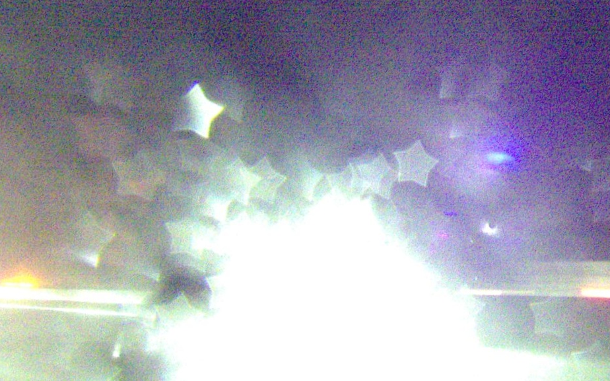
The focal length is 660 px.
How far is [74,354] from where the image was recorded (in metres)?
12.7

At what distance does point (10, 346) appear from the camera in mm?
14914

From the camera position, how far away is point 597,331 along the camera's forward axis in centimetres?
1027

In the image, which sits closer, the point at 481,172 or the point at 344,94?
the point at 344,94

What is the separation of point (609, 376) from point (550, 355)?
1.01 metres

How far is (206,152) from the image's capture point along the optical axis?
3239 mm

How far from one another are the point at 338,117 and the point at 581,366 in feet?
27.2

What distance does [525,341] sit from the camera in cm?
1115

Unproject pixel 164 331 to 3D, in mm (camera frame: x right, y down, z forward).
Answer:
(-1338, 1351, 6626)

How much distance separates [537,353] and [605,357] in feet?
4.12

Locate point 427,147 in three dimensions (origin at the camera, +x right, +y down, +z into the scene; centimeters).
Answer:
(42, -14, 224)

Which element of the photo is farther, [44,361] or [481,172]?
[481,172]

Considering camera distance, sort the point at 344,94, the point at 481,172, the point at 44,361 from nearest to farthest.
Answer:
the point at 344,94, the point at 44,361, the point at 481,172

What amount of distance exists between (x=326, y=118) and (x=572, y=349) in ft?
30.9

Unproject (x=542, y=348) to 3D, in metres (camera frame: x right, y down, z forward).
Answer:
(4.14, 2.65, 10.84)

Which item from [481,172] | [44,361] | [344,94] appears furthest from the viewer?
[481,172]

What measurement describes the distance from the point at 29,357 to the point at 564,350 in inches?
377

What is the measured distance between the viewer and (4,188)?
408cm

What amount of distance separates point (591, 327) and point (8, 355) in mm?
10582

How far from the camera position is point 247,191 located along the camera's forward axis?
288cm

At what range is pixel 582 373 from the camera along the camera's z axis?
8.88 meters

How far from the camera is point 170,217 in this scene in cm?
325
